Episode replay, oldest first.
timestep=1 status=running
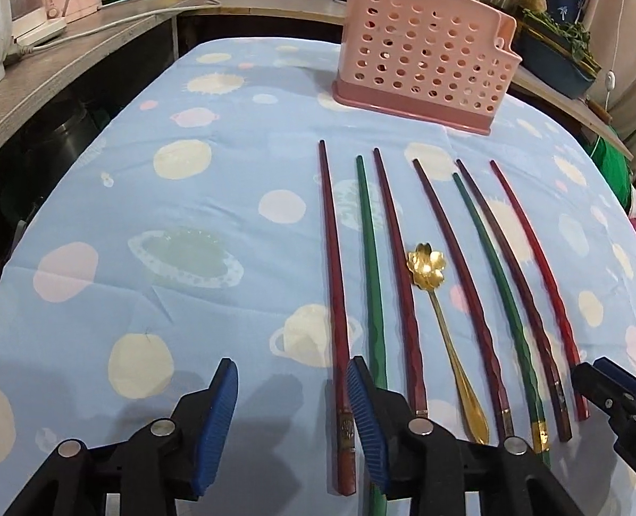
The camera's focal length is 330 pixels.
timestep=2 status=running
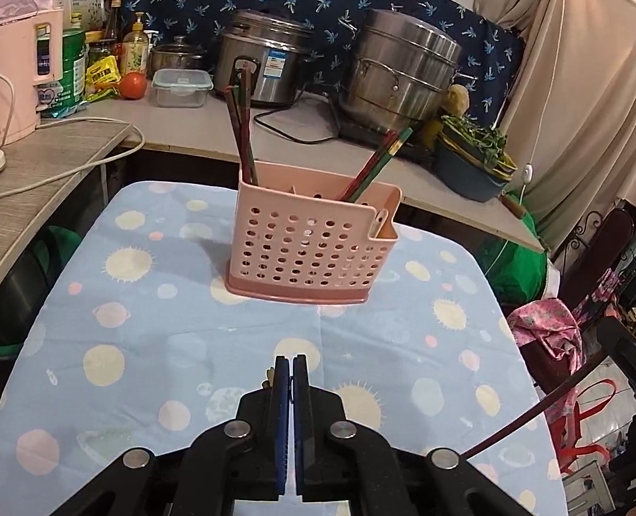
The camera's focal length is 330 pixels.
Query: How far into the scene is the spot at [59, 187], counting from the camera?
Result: approximately 325 millimetres
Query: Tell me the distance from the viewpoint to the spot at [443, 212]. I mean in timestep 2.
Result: approximately 683 millimetres
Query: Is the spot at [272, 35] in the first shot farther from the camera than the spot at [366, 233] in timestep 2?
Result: yes
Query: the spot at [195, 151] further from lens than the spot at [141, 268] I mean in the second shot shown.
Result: yes
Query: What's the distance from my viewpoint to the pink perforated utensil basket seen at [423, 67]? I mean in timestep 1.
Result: approximately 266 millimetres
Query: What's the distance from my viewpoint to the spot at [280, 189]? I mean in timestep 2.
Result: approximately 360 millimetres
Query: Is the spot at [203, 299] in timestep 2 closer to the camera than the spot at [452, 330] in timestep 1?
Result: no
